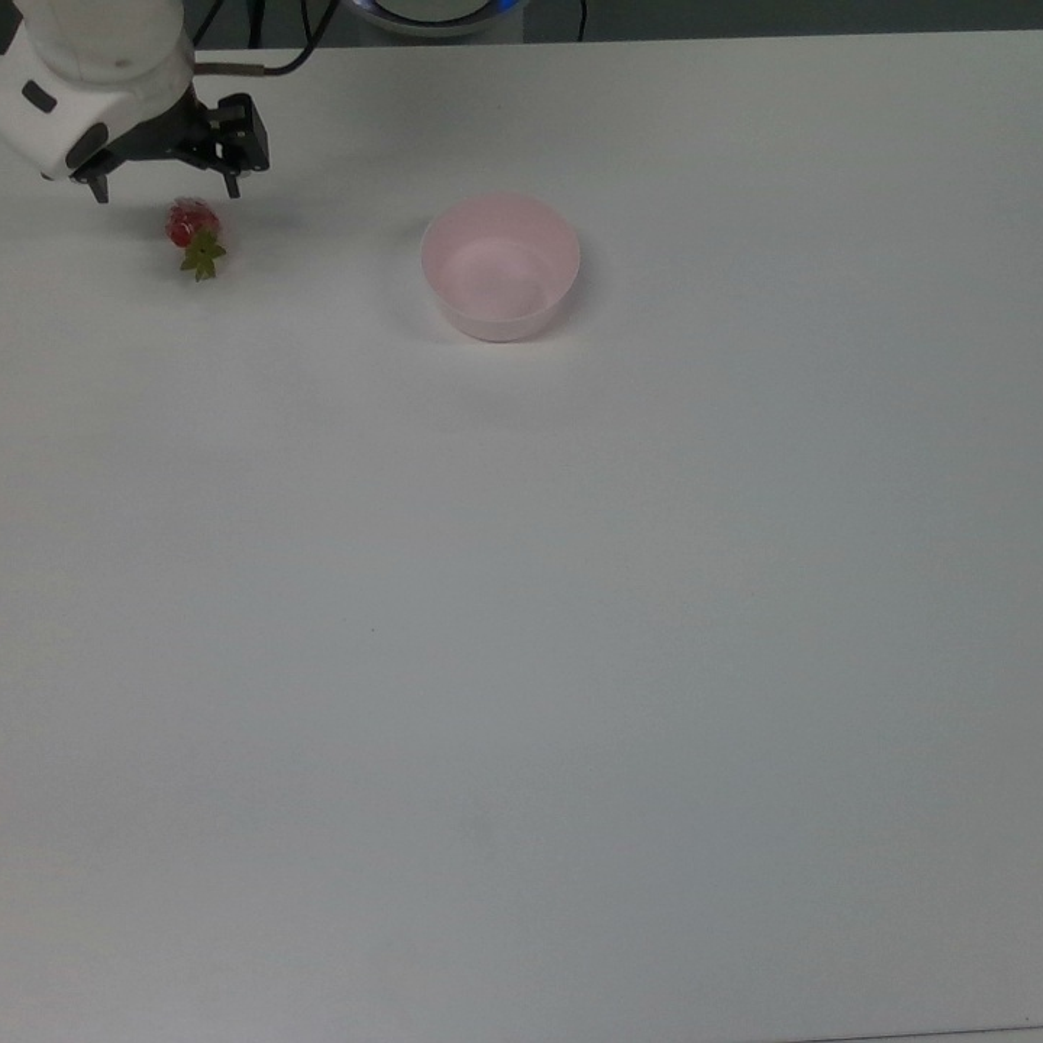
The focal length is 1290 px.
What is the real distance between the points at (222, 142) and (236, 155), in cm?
1.5
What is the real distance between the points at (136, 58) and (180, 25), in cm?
3.7
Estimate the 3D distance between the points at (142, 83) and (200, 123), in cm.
11.2
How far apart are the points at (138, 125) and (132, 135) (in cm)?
1.4
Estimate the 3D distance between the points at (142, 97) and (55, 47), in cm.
5.7
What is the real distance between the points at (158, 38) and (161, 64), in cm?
1.8
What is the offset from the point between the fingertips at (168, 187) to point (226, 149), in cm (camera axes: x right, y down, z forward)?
5.2, -1.6, -3.9
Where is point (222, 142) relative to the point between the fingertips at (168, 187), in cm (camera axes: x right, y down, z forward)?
4.9, -2.1, -4.0
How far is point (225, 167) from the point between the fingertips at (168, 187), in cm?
6.8
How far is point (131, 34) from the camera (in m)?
0.69
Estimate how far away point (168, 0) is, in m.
0.71
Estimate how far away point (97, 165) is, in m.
0.87
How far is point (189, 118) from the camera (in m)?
0.82
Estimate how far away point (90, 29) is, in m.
0.68
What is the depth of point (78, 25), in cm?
67.1
